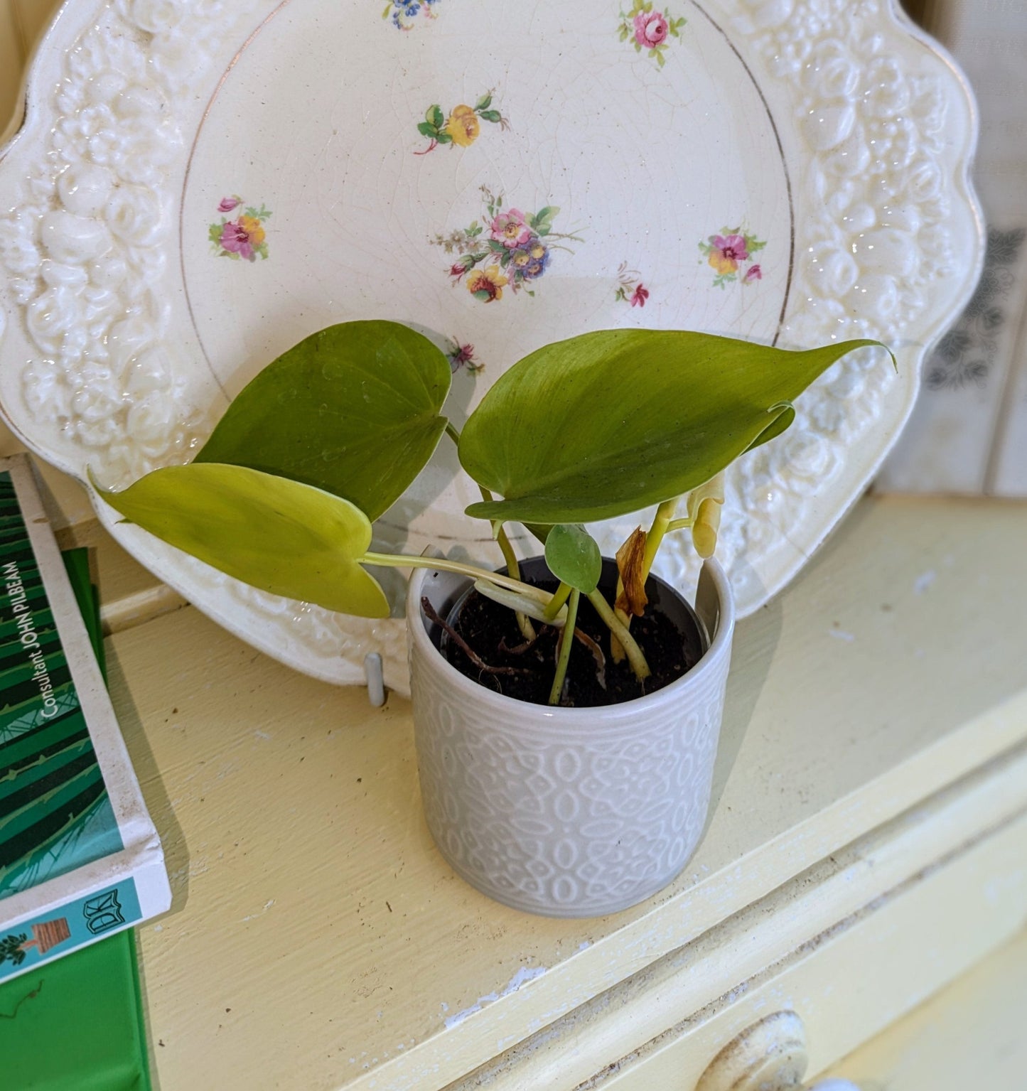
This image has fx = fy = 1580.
For this image, determine the depth of the black plastic inner pot @ 585,678. about 435 mm
How far from the camera would you say the spot at pixel 294,506 is? about 360 mm
Estimate the real-world distance between the white ceramic pot @ 564,774 and the black plastic inner pot @ 585,678. about 38 mm
distance the heart-shaped green leaf @ 627,418 and the potted plant @ 547,479 about 25 mm
how far away is the leaf stem @ 502,542 from the camera in this shot about 436 mm
How far would I have to move to get from the leaf stem @ 502,542 to the spot at pixel 298,517 in a straight line? about 86 mm
Check whether the distance from the camera to the heart-shaped green leaf @ 627,418 is below 160 mm. Return a boolean. false
